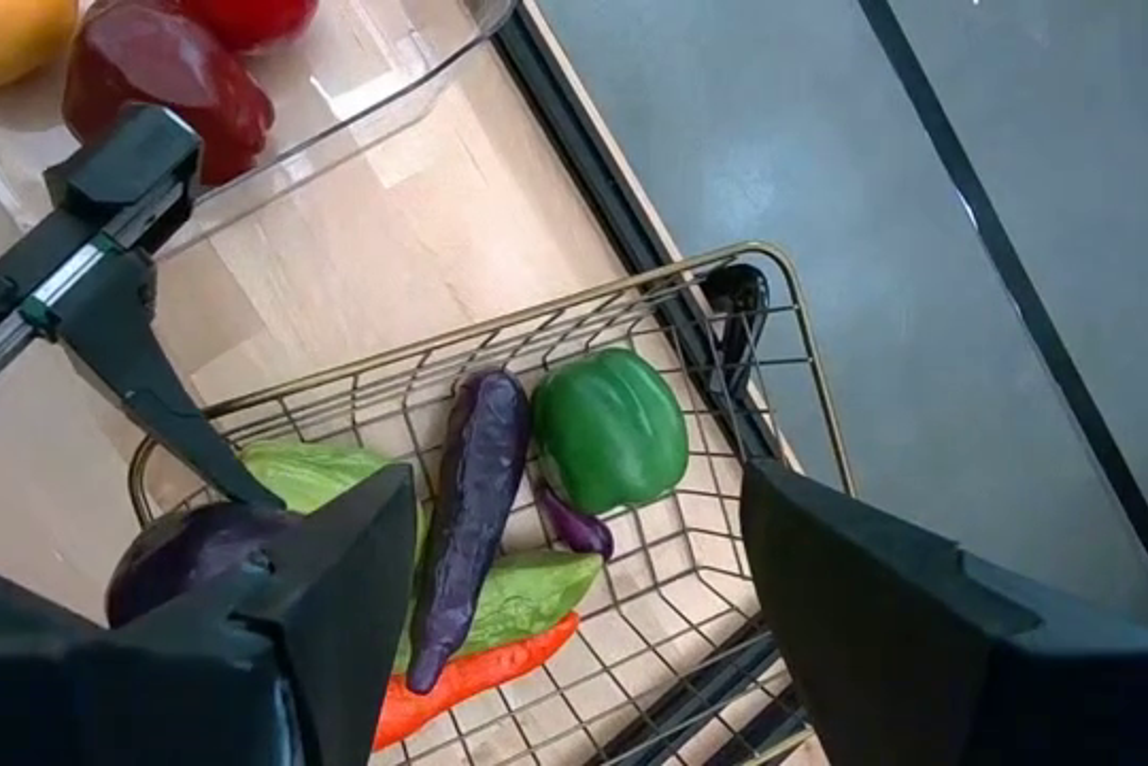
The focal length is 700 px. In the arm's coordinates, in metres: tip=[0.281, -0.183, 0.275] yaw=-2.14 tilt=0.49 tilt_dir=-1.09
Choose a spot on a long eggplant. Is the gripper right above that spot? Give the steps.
Long eggplant: pixel (475, 511)
Going straight down, the gripper lands at: (393, 445)
Offset right in the image ≈ 0.035 m
Offset up in the image ≈ -0.031 m
Image right, in the arm's axes = (cos(yaw), sin(yaw)) = (cos(-2.14), sin(-2.14)) = (-0.539, -0.842)
Image up, in the arm's axes = (-sin(yaw), cos(yaw)) = (0.842, -0.539)
Move = offset right × image right + offset up × image up = 0.035 × (-0.539, -0.842) + (-0.031) × (0.842, -0.539) = (-0.045, -0.013) m
Target = tip + move = (0.281, -0.183) + (-0.045, -0.013) = (0.236, -0.196) m
Distance to move = √((-0.045)² + (-0.013)²) = 0.047 m
Lined up (within 0.02 m)? 0.047 ≥ 0.02, so no
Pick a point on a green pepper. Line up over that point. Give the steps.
Green pepper: pixel (613, 433)
Going straight down, the gripper lands at: (393, 445)
Offset right in the image ≈ 0.100 m
Offset up in the image ≈ 0.007 m
Image right, in the arm's axes = (cos(yaw), sin(yaw)) = (cos(-2.14), sin(-2.14)) = (-0.539, -0.842)
Image up, in the arm's axes = (-sin(yaw), cos(yaw)) = (0.842, -0.539)
Move = offset right × image right + offset up × image up = 0.100 × (-0.539, -0.842) + 0.007 × (0.842, -0.539) = (-0.048, -0.088) m
Target = tip + move = (0.281, -0.183) + (-0.048, -0.088) = (0.233, -0.271) m
Distance to move = √((-0.048)² + (-0.088)²) = 0.100 m
Lined up to begin with (within 0.02 m)? 0.100 ≥ 0.02, so no
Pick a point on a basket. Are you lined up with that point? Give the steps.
Basket: pixel (762, 288)
Going straight down, the gripper lands at: (393, 445)
Offset right in the image ≈ 0.206 m
Offset up in the image ≈ 0.090 m
Image right, in the arm's axes = (cos(yaw), sin(yaw)) = (cos(-2.14), sin(-2.14)) = (-0.539, -0.842)
Image up, in the arm's axes = (-sin(yaw), cos(yaw)) = (0.842, -0.539)
Move = offset right × image right + offset up × image up = 0.206 × (-0.539, -0.842) + 0.090 × (0.842, -0.539) = (-0.035, -0.222) m
Target = tip + move = (0.281, -0.183) + (-0.035, -0.222) = (0.246, -0.405) m
Distance to move = √((-0.035)² + (-0.222)²) = 0.225 m
Lined up (within 0.02 m)? 0.225 ≥ 0.02, so no
